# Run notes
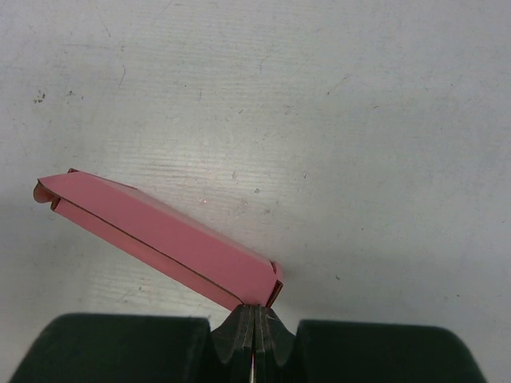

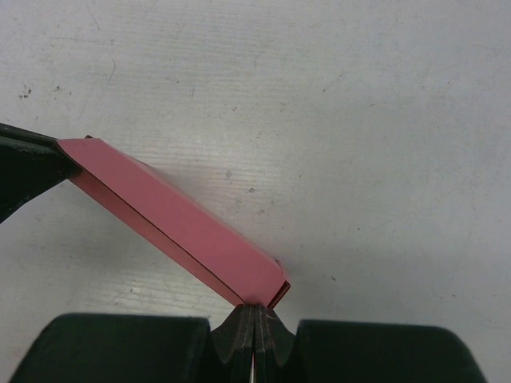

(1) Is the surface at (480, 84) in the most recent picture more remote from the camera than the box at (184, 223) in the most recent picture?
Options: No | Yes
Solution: Yes
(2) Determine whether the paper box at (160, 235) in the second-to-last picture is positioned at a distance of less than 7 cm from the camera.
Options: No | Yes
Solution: No
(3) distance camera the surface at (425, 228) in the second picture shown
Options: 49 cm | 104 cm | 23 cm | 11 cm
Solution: 23 cm
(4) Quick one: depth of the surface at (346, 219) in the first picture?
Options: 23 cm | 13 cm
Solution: 23 cm
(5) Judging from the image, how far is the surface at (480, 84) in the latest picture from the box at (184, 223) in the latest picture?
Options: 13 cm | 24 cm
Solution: 24 cm
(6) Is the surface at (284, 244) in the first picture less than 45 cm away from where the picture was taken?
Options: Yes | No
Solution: Yes
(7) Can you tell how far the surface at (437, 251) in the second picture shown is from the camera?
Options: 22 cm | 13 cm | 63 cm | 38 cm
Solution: 22 cm
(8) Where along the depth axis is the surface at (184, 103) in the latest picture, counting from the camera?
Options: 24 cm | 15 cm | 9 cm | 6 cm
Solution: 24 cm
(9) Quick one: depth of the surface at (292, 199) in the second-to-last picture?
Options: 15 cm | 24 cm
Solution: 24 cm
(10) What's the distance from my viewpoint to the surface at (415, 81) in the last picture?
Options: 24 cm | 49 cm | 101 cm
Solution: 24 cm
